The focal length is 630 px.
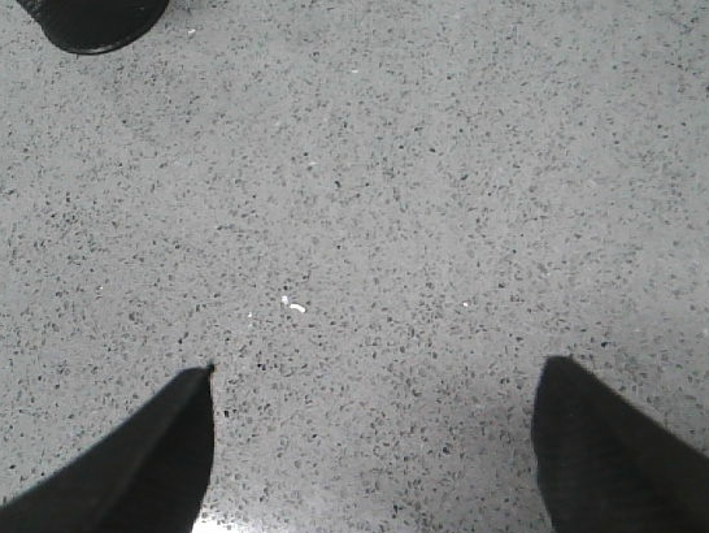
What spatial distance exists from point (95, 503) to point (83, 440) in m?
0.25

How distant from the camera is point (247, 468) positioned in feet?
0.92

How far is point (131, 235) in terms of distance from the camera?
329 mm

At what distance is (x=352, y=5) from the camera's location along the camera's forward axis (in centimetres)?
35.5

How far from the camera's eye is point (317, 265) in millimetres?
306

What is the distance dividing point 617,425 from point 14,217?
0.34 metres

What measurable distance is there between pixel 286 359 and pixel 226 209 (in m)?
0.09

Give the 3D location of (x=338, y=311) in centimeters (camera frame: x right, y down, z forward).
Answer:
(-0.7, 2.1, 29.6)

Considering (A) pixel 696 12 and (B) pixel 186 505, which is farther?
(A) pixel 696 12

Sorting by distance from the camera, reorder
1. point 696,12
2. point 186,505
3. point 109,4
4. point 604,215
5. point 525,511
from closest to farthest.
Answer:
point 186,505 → point 525,511 → point 604,215 → point 696,12 → point 109,4

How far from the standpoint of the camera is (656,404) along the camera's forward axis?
25.9 cm

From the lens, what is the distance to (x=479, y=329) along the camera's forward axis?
28.2 cm

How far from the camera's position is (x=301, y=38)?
0.35 metres

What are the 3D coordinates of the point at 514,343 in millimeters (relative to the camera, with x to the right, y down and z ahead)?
(70, 34, 277)

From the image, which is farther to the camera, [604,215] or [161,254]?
[161,254]

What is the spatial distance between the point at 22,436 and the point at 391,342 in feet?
0.57

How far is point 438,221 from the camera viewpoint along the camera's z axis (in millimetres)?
302

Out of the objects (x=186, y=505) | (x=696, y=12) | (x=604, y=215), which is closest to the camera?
(x=186, y=505)

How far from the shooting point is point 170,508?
0.304 feet

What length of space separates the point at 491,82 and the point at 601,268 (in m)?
0.11

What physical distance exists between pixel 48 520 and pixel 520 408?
0.22m

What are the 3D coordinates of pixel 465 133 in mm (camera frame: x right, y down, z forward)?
(56, -67, 315)

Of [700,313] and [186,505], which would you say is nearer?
[186,505]
